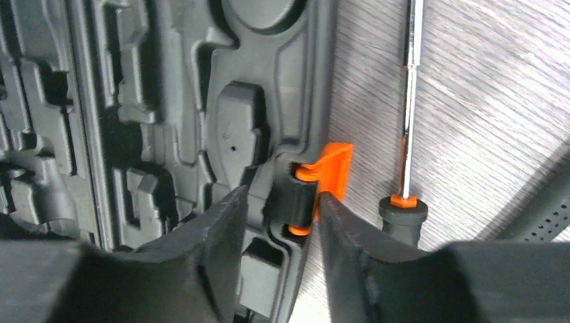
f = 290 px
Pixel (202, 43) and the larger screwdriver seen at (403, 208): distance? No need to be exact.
13 centimetres
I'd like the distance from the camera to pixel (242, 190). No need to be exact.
14 centimetres
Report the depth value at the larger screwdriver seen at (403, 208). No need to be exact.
15 centimetres
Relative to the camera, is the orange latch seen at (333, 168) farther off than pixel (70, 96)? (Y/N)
N
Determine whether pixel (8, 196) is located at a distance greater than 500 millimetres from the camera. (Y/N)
N
